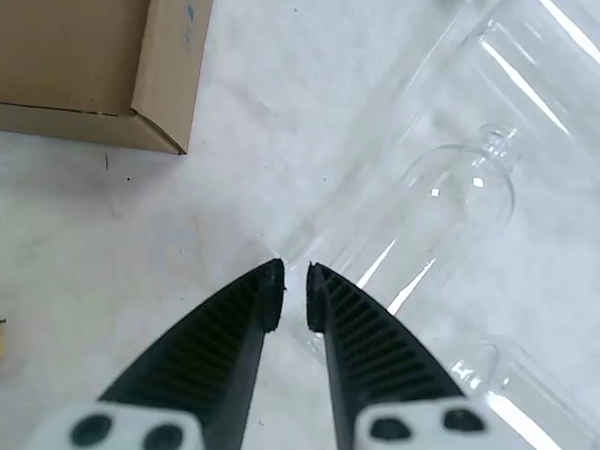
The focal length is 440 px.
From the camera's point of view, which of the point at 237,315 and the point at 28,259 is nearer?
the point at 237,315

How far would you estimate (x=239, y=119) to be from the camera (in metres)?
0.197

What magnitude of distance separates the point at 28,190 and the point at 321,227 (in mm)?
129

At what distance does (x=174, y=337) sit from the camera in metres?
0.102

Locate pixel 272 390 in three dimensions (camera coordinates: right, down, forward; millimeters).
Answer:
(-12, 70, 188)

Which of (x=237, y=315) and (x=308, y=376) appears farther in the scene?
(x=308, y=376)

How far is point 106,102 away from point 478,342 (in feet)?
0.552

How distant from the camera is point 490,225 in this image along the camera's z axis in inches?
7.44

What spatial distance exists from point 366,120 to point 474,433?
147 mm

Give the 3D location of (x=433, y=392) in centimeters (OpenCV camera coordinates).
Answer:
(2.6, 3.2, 8.5)

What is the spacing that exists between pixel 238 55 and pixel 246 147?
4.2 cm

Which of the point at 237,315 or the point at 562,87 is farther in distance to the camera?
the point at 562,87

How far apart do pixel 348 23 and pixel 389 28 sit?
0.019m

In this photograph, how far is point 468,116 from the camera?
19.4 cm

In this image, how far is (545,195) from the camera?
0.189m

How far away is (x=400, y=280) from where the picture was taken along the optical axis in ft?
0.618

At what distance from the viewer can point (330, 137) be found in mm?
195

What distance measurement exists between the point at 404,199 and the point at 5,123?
6.46 inches

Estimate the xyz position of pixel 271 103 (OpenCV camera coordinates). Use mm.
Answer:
(-13, -54, 197)

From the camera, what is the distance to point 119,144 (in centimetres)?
19.2

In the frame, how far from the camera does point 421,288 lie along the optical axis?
188 mm
